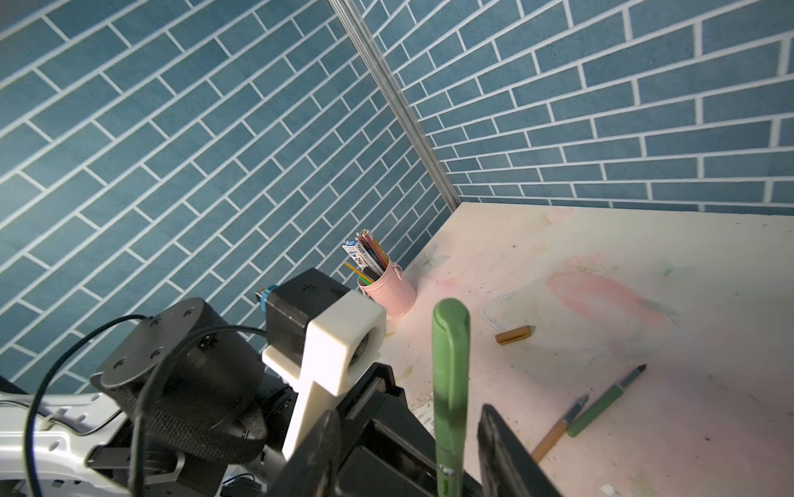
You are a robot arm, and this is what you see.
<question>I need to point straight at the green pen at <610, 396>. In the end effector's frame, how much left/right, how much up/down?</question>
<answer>Right 25.3 cm, down 20.3 cm.</answer>
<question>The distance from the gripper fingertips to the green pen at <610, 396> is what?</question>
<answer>Around 36.8 cm.</answer>
